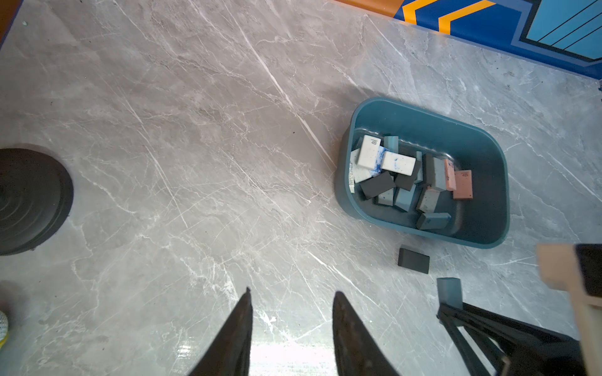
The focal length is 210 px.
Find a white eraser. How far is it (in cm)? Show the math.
Pixel: (398, 163)
Edges: (382, 159), (413, 167)
Size in pixels = √((413 - 382)² + (167 - 159)²) = 32 px
Real size ≈ 4.7 cm
Depth = focal length × real size / size in pixels = 210 × 4.7 / 32 = 30.8 cm
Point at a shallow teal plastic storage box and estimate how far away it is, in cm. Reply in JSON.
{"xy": [429, 132], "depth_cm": 33.1}
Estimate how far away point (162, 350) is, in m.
0.244
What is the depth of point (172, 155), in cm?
28.8
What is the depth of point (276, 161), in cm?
31.3
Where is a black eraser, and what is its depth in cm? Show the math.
Pixel: (412, 260)
Edges: (398, 256), (429, 265)
Size in pixels = √((429 - 398)² + (265 - 256)²) = 32 px
Real size ≈ 4.9 cm
Depth = focal length × real size / size in pixels = 210 × 4.9 / 32 = 32.2 cm
